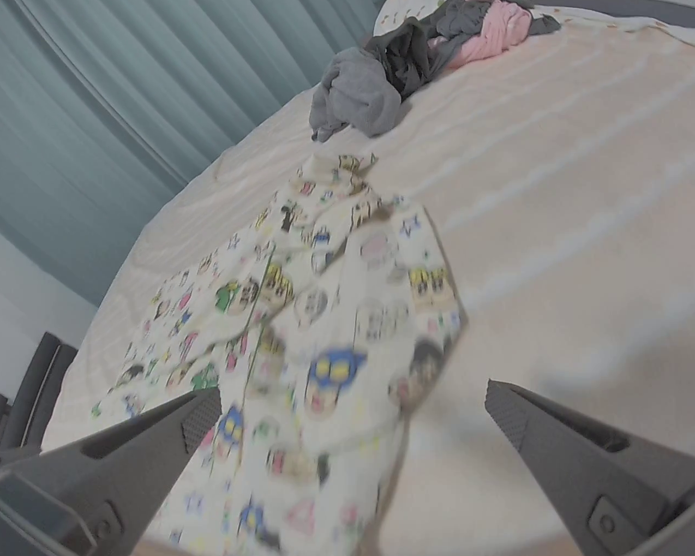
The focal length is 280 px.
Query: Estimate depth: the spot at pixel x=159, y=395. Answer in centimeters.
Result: 32.1 cm
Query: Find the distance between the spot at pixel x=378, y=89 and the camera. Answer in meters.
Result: 0.376 m
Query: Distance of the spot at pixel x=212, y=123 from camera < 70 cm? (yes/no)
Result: no
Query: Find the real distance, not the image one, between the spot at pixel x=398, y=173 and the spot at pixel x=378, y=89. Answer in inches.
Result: 6.8 in
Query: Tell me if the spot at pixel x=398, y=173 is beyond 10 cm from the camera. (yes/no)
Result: yes
